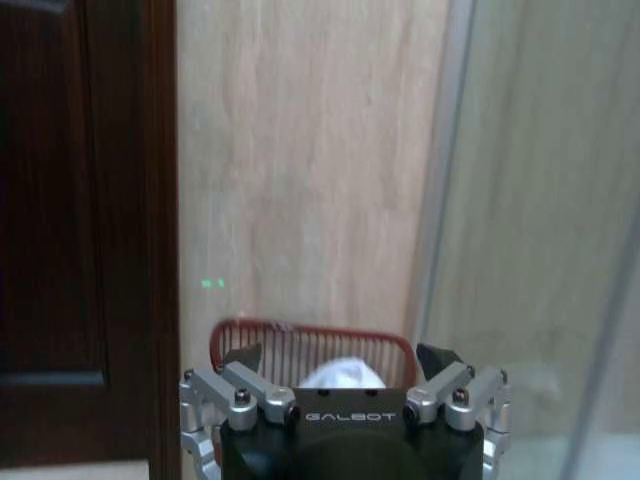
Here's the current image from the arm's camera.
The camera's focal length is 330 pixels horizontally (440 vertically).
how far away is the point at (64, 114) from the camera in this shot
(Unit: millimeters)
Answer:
Somewhere near 638 mm.
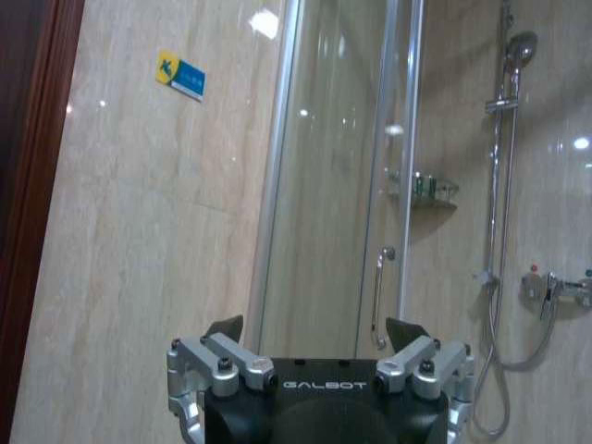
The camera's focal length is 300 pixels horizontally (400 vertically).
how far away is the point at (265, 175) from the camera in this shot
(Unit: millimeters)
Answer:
Somewhere near 944 mm.
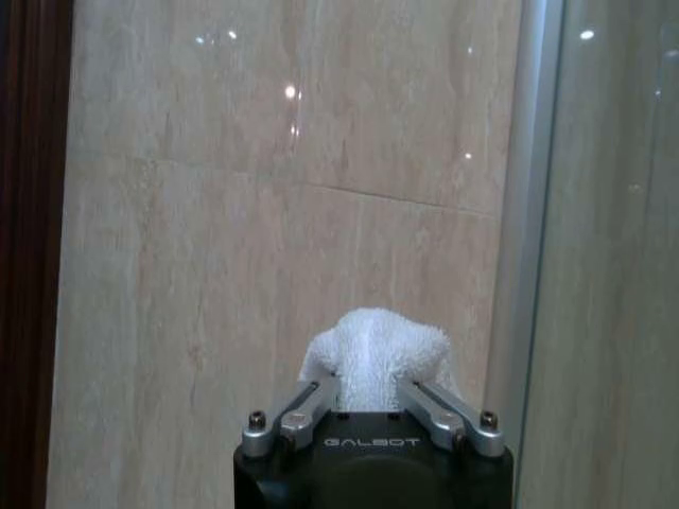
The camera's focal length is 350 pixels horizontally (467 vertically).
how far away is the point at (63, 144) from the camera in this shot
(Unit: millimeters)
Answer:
Somewhere near 366 mm.
